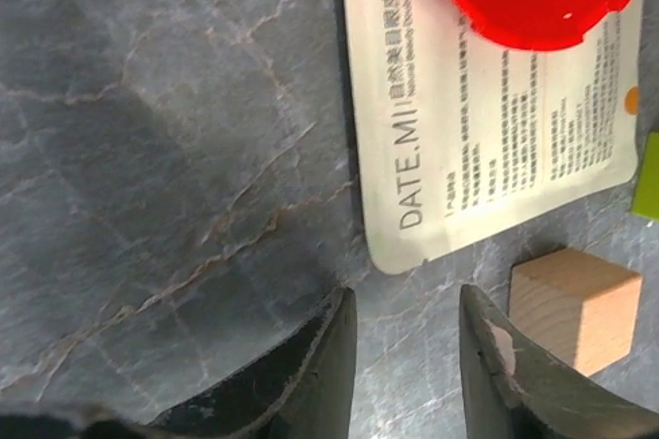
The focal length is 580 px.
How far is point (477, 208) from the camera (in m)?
0.17
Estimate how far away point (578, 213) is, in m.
0.20
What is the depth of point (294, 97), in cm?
12.7
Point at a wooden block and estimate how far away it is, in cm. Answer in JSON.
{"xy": [576, 292], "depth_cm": 17.2}
